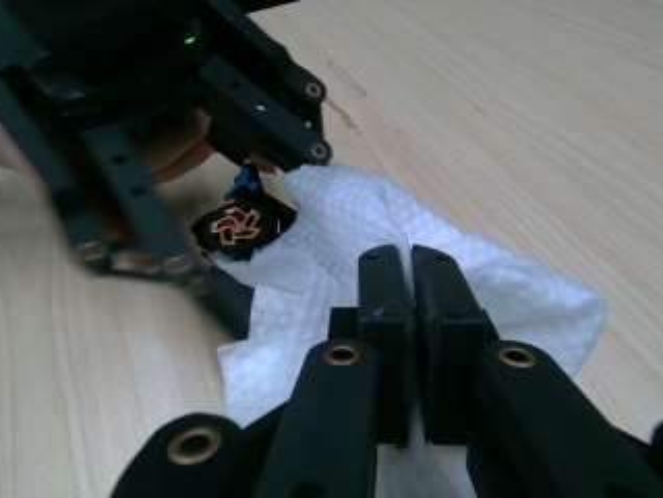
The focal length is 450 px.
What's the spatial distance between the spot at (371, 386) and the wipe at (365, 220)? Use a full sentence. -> Measured point to point, the spot at (371, 386) and the wipe at (365, 220) are 59 mm apart.
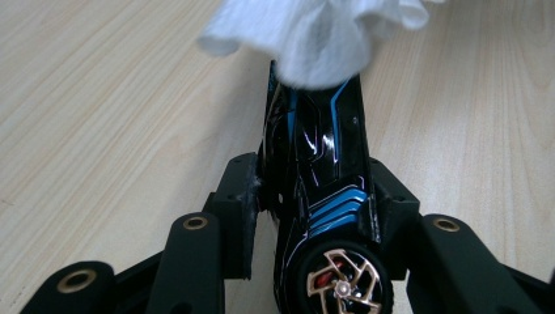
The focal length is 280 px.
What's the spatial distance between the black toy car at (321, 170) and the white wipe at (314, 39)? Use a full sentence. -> Measured point to point, the black toy car at (321, 170) and the white wipe at (314, 39) are 33 mm apart.
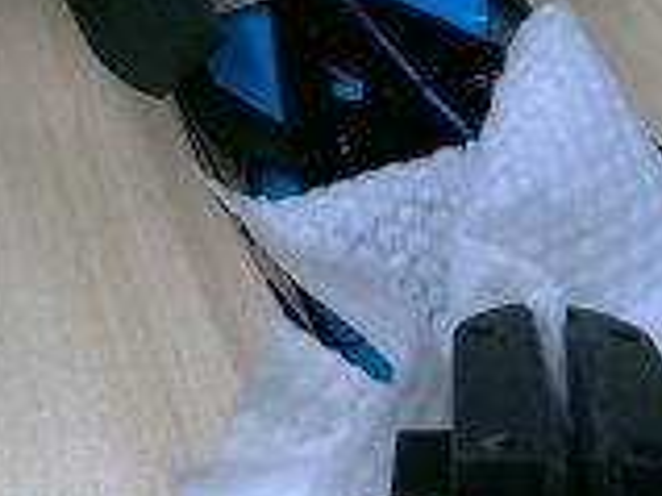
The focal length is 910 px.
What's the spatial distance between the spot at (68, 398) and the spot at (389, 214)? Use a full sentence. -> Measured point to point, the spot at (68, 398) and the spot at (389, 214) are 66 mm apart.
